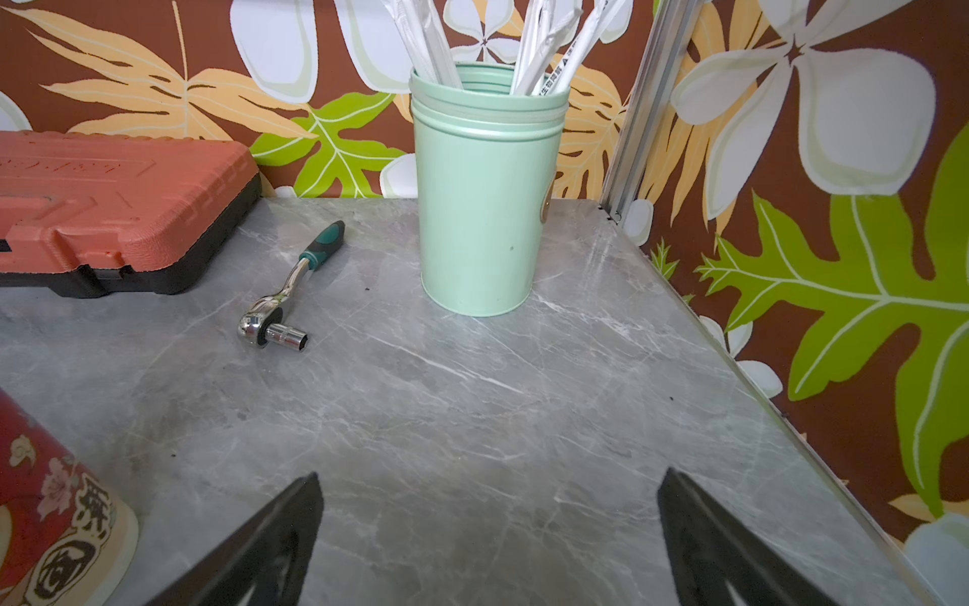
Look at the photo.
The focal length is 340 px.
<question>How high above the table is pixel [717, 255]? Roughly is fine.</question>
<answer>It's 2 cm up.</answer>
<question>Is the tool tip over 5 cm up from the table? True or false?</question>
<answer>true</answer>
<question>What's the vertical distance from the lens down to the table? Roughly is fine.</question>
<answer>The camera is at 20 cm.</answer>
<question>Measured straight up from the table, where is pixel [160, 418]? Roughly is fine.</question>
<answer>It's 0 cm up.</answer>
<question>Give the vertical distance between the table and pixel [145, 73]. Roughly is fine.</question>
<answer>It's 11 cm up.</answer>
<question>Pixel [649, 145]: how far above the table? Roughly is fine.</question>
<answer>It's 7 cm up.</answer>
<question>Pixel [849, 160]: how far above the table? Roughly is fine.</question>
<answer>Its height is 13 cm.</answer>
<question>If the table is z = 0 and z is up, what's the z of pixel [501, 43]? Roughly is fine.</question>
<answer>Its height is 15 cm.</answer>
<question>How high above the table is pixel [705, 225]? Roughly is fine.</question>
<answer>Its height is 3 cm.</answer>
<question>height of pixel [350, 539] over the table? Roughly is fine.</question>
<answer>Its height is 0 cm.</answer>
